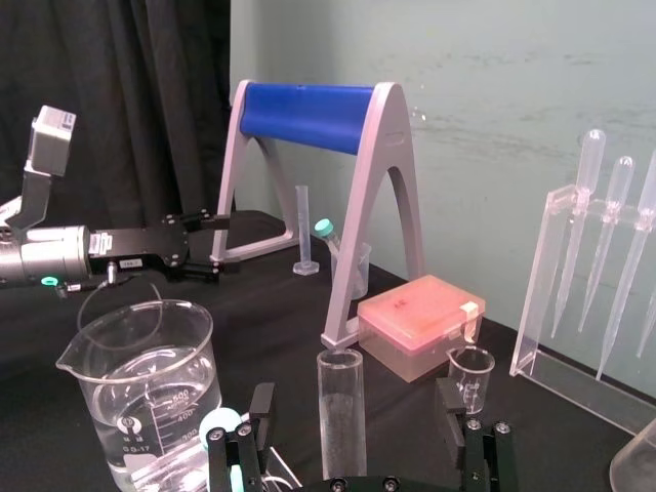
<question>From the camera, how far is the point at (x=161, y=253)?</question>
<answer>16.3 in.</answer>
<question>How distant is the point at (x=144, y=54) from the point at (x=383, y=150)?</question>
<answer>32.0 in.</answer>
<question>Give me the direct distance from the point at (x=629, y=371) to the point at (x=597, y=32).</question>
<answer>20.1 in.</answer>
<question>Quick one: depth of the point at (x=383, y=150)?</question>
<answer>15.6 in.</answer>
